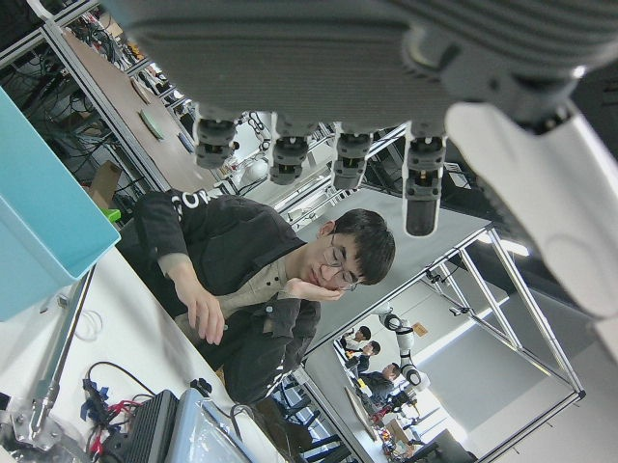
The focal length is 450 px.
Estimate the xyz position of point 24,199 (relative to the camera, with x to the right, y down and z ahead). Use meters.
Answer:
(-0.415, -0.044, 0.646)

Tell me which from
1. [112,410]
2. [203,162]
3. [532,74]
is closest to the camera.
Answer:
[532,74]

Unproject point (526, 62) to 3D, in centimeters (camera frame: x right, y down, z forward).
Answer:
(3.1, -2.4, 6.3)

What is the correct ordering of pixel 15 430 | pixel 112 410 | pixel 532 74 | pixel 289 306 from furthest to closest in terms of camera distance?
pixel 289 306 → pixel 112 410 → pixel 15 430 → pixel 532 74

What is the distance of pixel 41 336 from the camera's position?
553 mm

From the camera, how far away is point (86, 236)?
0.688 meters

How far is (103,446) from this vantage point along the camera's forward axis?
53.2 cm

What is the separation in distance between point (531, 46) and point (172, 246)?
1023 mm

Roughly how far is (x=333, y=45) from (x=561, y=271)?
5.3 cm

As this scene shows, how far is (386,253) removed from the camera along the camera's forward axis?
3.636 ft

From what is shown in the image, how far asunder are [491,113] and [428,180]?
0.457 feet

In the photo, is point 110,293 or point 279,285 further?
point 279,285

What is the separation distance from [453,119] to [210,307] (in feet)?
2.996

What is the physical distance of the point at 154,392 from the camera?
73.0cm

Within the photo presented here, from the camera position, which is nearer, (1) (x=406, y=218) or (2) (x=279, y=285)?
(1) (x=406, y=218)

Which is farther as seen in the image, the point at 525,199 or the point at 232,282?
the point at 232,282

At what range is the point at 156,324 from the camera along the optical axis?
3.005 ft

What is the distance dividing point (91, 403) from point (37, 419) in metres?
0.115

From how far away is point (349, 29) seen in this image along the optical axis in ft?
0.234

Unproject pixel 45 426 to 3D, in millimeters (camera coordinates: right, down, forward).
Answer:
(-273, 204, 459)

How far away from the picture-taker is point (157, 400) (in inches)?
23.98

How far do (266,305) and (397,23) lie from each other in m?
1.060

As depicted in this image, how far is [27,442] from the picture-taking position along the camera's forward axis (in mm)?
422
